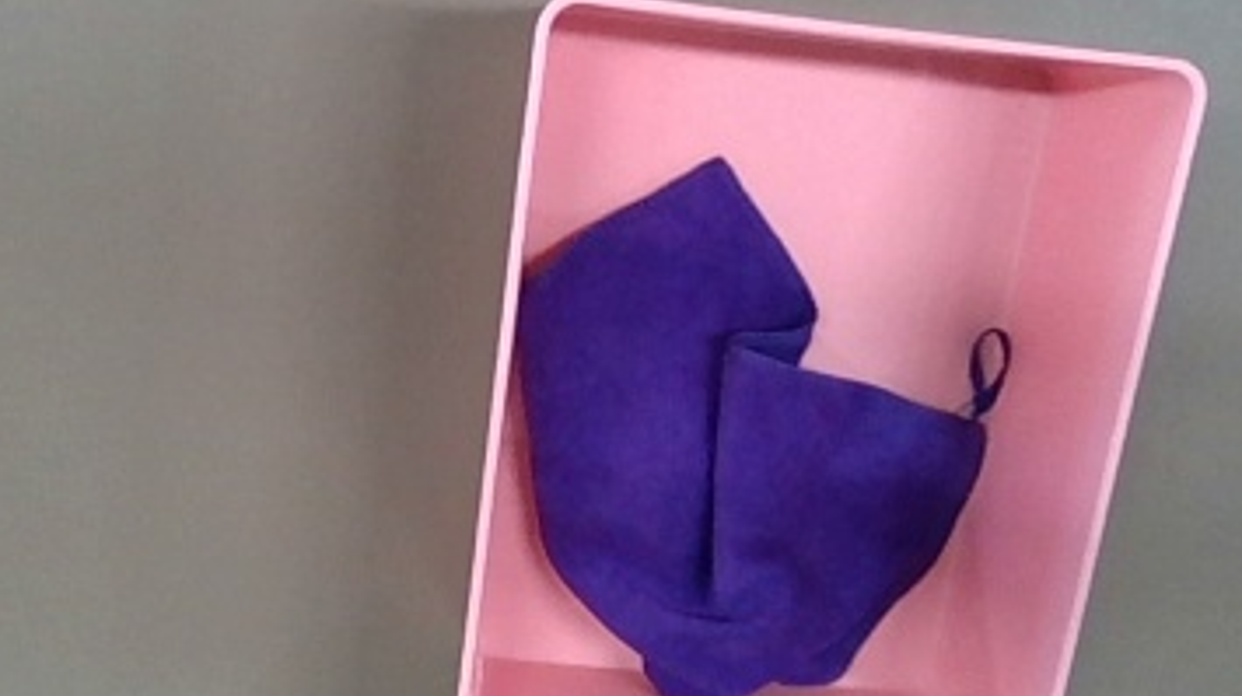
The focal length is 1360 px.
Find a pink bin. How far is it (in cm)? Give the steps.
Pixel: (956, 187)
Endpoints: (493, 392), (1119, 465)
Span in pixels = √((1119 - 493)² + (465 - 392)²) = 630 px
Physical span ≈ 25.4 cm
Depth = focal length × physical span / span in pixels = 1360 × 25.4 / 630 = 54.8 cm
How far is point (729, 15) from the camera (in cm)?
47.9
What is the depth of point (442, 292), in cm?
59.2
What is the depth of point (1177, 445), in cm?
61.4
